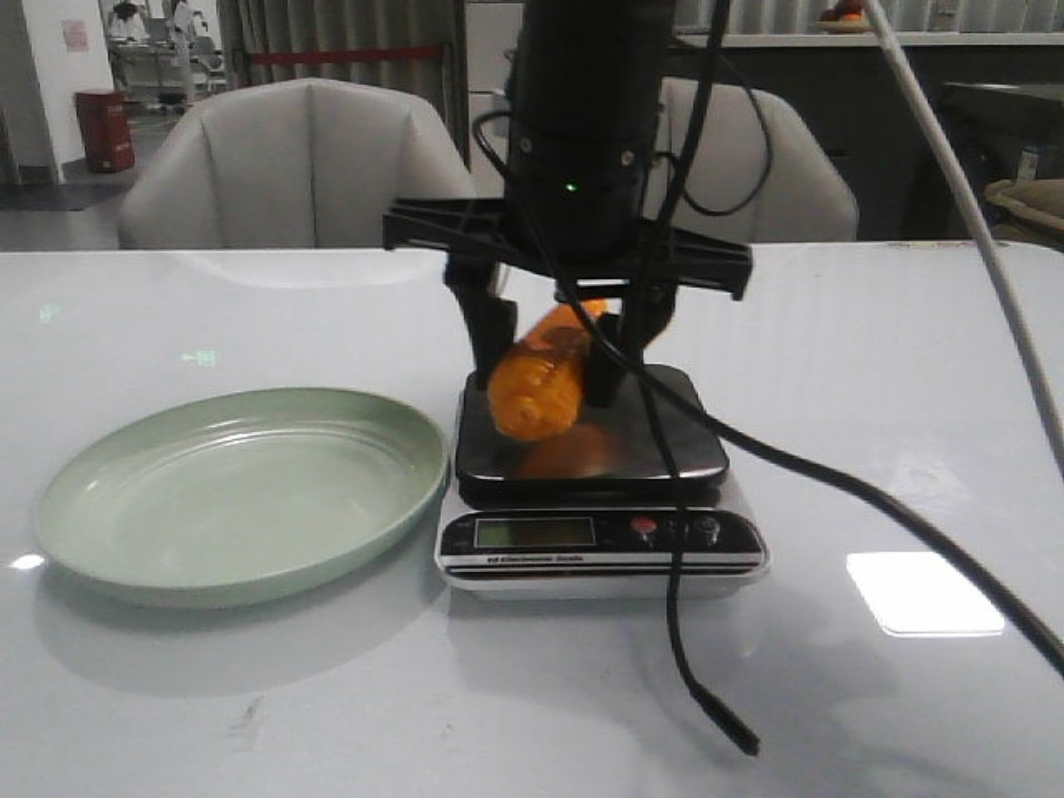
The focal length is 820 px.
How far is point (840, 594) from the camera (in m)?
0.37
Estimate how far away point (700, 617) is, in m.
0.36
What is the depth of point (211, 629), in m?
0.36
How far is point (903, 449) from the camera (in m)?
0.50
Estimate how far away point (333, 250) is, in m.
1.22
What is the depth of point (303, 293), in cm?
81.5
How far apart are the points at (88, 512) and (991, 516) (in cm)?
46.8
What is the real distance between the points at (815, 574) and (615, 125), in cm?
22.9
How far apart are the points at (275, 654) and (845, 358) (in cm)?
48.3
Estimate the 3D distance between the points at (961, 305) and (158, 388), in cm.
69.9
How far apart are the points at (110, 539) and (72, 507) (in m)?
0.03
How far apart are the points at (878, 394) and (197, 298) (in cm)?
62.1
